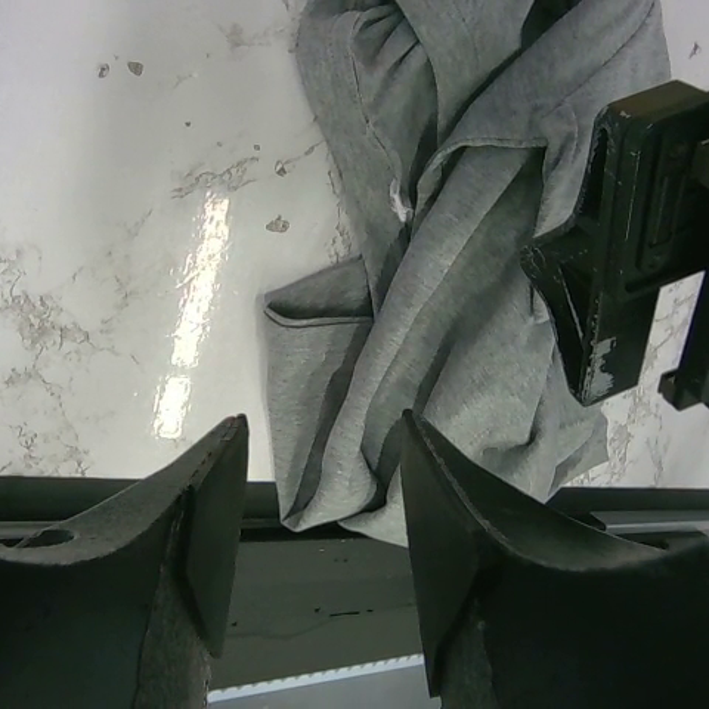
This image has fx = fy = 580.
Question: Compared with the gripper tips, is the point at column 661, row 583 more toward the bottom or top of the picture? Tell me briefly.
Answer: The point at column 661, row 583 is nearer the bottom of the picture than the gripper tips.

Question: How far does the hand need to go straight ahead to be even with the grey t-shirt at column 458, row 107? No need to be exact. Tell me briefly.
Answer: Looks like 17 cm.

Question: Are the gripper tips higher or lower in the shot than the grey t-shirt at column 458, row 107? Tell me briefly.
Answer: In the shot, the gripper tips appear lower than the grey t-shirt at column 458, row 107.

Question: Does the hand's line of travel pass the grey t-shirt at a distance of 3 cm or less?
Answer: Nope.

